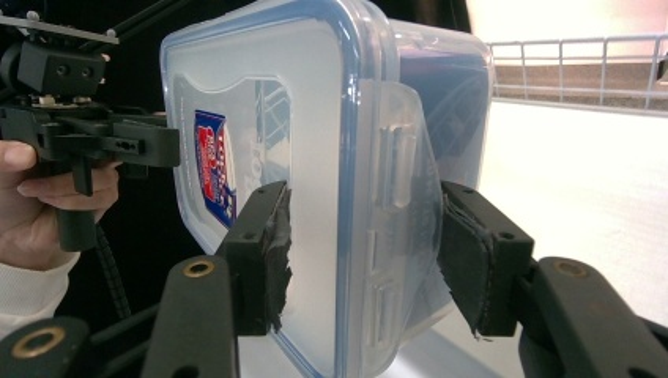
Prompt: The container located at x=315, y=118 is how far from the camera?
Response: The container located at x=315, y=118 has a depth from the camera of 0.089m.

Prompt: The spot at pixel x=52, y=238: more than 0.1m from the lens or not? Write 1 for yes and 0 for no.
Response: 1

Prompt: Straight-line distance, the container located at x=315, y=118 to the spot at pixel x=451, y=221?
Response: The segment joining the container located at x=315, y=118 and the spot at pixel x=451, y=221 has a length of 0.045m.

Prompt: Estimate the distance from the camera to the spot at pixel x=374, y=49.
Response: The image puts the spot at pixel x=374, y=49 at a depth of 0.075m.

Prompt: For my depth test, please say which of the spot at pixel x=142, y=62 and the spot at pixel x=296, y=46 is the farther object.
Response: Seen from the camera, of the spot at pixel x=142, y=62 and the spot at pixel x=296, y=46 the further one is the spot at pixel x=142, y=62.

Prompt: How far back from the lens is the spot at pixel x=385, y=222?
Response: The spot at pixel x=385, y=222 has a depth from the camera of 0.086m.

